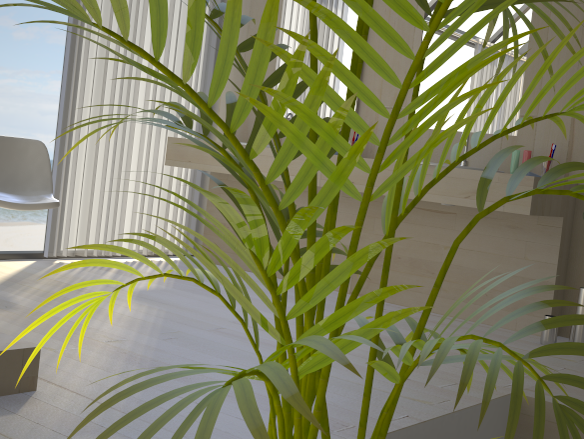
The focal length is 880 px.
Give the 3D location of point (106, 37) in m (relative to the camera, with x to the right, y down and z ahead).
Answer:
(-0.18, -0.18, 0.88)

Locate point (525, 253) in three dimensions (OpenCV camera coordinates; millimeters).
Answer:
(1167, 170, 4363)

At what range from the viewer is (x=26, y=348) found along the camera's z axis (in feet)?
8.13

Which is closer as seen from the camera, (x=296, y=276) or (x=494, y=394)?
(x=296, y=276)

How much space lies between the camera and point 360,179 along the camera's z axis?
452 centimetres

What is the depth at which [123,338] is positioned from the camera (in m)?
3.30

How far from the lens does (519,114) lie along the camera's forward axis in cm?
454

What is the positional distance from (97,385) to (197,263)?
5.75ft

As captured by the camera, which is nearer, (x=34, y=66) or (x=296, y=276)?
(x=296, y=276)

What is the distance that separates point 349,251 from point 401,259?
3.95 meters

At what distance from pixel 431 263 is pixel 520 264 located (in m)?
0.51

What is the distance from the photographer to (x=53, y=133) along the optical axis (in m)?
15.4

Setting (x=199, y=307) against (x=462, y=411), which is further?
(x=199, y=307)

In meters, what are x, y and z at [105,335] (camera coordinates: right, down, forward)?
(-0.69, 0.43, 3.31)

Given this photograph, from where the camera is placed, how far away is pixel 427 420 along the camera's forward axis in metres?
2.63

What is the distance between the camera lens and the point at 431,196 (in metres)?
4.26

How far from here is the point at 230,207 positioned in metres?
0.77

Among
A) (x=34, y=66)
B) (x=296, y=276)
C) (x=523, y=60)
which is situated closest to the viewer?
(x=296, y=276)

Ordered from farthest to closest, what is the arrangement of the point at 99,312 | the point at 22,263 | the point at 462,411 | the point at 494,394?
the point at 22,263 → the point at 99,312 → the point at 494,394 → the point at 462,411

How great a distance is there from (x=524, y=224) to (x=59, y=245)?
257 centimetres

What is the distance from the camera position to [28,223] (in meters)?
15.3

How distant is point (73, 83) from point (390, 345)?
2406 millimetres

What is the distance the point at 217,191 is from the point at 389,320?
16.1 feet
